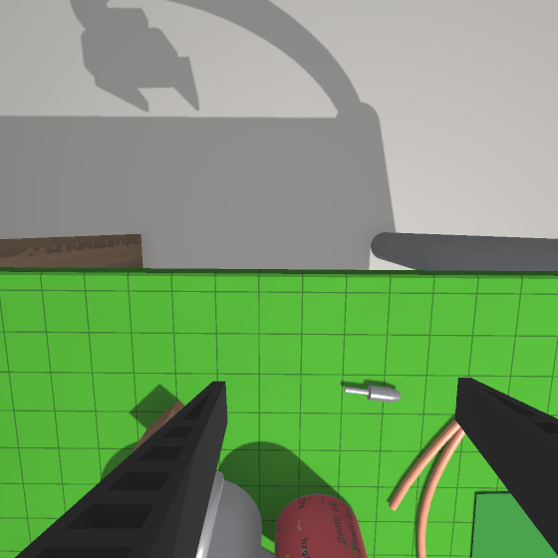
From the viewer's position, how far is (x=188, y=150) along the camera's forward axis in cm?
104.4

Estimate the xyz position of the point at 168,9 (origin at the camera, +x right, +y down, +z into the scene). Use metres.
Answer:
(-0.331, -0.810, 0.982)

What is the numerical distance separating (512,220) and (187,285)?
3.934 ft

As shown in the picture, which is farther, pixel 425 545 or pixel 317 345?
pixel 425 545

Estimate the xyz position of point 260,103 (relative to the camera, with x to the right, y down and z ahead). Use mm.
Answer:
(-58, -549, 1021)

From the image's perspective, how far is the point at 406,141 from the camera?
1037 millimetres

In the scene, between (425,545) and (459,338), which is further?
(425,545)

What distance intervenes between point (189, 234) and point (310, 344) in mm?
926

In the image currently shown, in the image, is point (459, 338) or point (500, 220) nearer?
point (459, 338)

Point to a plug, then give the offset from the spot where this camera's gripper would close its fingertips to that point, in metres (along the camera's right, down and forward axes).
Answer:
[377, 393], offset (0.046, 0.035, 0.109)

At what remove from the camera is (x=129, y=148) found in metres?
1.04

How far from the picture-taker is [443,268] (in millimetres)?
607

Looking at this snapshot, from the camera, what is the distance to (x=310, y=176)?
1055mm

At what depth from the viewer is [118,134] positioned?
40.83 inches

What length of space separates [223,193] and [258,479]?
933 millimetres

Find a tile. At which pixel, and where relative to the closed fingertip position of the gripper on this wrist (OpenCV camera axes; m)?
(504, 529), offset (0.155, 0.152, 0.134)

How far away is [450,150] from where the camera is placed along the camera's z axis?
104.1 cm

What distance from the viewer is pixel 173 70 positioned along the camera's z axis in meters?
1.01

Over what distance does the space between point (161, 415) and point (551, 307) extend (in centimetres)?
29.4
